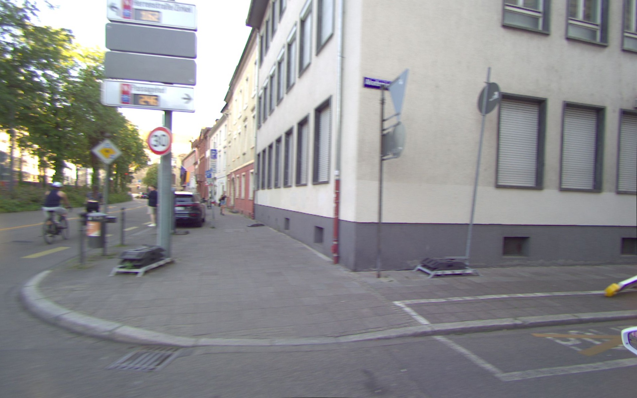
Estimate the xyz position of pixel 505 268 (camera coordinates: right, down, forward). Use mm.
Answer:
(3852, 1351, 6829)

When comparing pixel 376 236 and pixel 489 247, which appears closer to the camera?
pixel 376 236

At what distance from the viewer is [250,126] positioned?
21815 millimetres

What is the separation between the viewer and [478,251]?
7292mm

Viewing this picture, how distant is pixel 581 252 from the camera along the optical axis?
8.07m

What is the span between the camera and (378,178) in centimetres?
638

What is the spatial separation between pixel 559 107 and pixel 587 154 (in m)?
1.39

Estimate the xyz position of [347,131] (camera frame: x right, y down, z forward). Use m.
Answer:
(0.55, -1.40, 6.86)

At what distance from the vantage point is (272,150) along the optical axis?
14.4 metres

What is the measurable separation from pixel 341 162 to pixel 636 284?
598cm

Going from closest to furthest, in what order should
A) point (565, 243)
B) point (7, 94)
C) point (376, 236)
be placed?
point (376, 236) < point (565, 243) < point (7, 94)

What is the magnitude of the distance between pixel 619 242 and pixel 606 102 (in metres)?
3.56

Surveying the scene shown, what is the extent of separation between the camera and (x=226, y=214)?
838 inches

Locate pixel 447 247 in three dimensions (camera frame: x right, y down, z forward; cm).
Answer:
(273, 96, 705)

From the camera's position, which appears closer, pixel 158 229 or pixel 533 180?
pixel 533 180

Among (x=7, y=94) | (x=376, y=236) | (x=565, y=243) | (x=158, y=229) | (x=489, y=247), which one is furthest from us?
(x=7, y=94)

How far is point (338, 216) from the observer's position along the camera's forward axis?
7216 millimetres

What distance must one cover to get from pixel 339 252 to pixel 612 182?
7.27 meters

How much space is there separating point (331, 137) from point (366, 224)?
2.35 metres

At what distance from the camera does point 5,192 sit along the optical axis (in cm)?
2035

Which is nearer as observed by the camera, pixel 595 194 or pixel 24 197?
pixel 595 194

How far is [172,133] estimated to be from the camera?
6.83 m

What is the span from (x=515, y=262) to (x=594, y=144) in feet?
12.1
